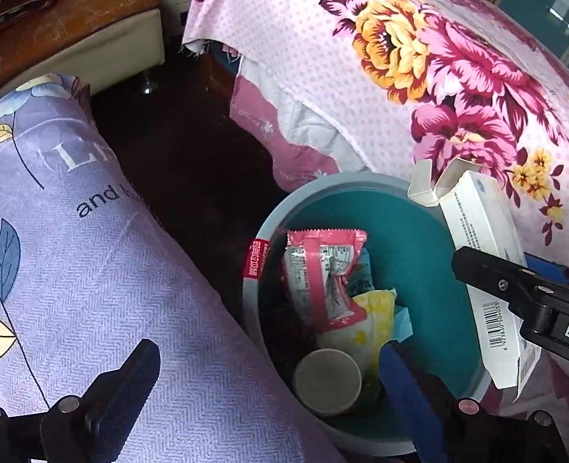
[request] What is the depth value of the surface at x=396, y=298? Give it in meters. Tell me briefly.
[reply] Approximately 0.366 m.
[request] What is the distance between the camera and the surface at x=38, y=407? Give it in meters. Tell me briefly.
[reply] It's roughly 0.094 m from the lens.
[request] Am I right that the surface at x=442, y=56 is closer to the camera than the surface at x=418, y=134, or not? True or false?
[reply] True.
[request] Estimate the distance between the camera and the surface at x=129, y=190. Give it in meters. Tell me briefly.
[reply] Somewhere near 0.180 m.
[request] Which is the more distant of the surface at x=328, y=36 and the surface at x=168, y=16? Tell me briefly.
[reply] Probably the surface at x=168, y=16.
